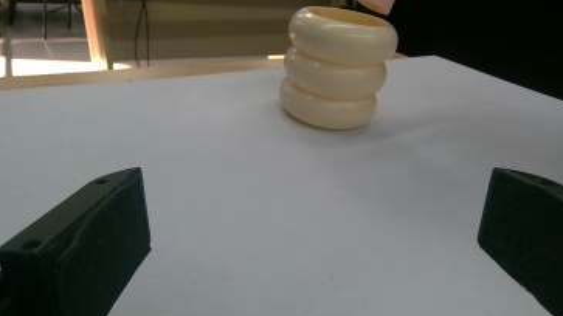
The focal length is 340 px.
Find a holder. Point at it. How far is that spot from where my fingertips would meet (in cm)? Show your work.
Where the fingertips would meet: pixel (308, 192), depth ≈ 11.2 cm
Holder: pixel (340, 67), depth ≈ 29.7 cm
Forward = object depth − fingertip depth = 29.7 − 11.2 = 18.5 cm
Right of the fingertips ≈ 4.6 cm
Down from the fingertips ≈ -10.0 cm
Total distance = √(forward² + right² + down²) = √(18.5² + 4.6² + (-10.0)²) = 21.5 cm
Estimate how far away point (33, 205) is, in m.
0.20
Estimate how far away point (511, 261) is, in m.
0.08
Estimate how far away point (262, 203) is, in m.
0.23
